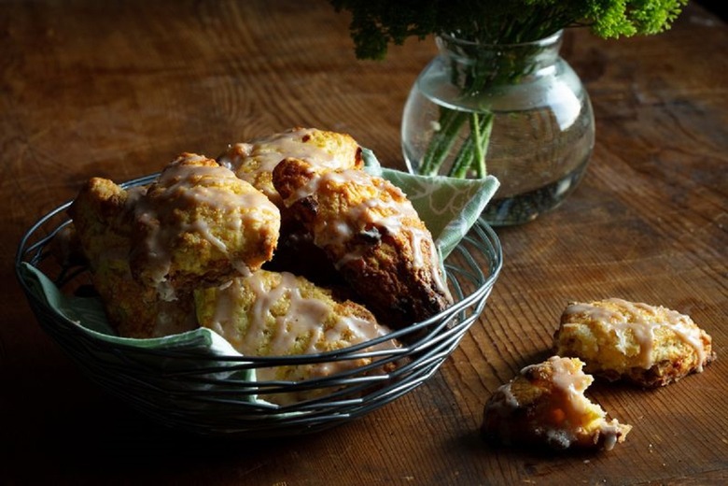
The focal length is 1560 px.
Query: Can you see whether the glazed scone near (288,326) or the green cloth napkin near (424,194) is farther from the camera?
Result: green cloth napkin
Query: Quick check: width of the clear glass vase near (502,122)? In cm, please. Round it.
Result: 14
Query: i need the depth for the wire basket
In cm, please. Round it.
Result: 83
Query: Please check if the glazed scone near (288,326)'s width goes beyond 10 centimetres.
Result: No
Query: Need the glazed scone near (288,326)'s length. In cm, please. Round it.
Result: 11
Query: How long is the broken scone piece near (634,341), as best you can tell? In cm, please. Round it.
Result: 10
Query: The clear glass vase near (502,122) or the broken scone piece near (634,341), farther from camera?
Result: clear glass vase
